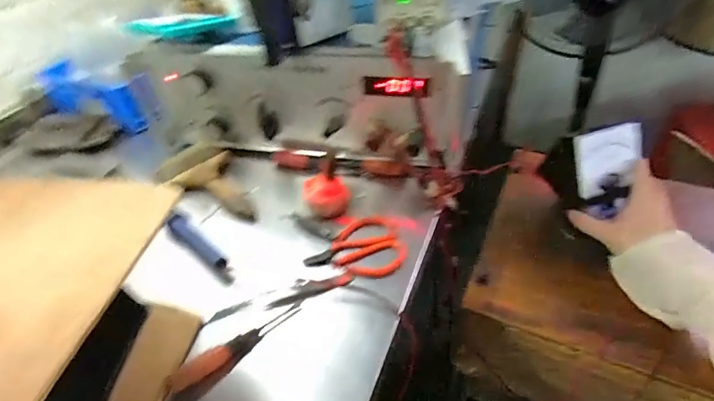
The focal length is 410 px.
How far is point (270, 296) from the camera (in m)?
0.40
